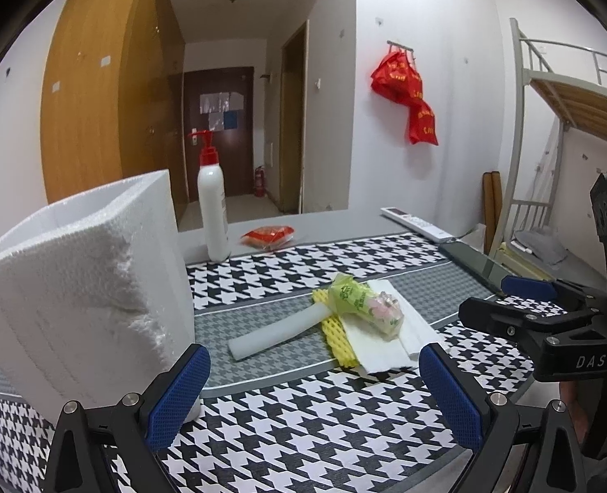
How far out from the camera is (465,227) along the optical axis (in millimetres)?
1919

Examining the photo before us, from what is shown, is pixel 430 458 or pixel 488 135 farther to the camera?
pixel 488 135

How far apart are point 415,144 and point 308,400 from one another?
1647 mm

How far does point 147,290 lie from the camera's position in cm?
11.6

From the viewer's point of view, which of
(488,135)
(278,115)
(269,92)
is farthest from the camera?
(269,92)

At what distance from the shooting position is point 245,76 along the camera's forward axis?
308.2cm

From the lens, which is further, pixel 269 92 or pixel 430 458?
pixel 269 92

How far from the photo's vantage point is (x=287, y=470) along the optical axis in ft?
0.393

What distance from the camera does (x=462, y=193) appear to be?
5.727 ft

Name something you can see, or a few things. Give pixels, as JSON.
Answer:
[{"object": "foam box", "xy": [82, 298]}]

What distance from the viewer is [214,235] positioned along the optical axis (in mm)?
360

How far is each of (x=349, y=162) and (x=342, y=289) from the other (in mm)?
1282

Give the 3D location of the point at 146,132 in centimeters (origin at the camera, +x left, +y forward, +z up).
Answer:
(116.7, 148.2, 87.5)

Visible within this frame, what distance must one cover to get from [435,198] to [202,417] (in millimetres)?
1904

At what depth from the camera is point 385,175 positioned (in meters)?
1.460

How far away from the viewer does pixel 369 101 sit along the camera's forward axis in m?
1.232

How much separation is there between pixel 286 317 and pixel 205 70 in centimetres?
399.5

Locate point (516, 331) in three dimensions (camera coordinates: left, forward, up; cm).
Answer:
(-10.8, 8.9, -4.0)
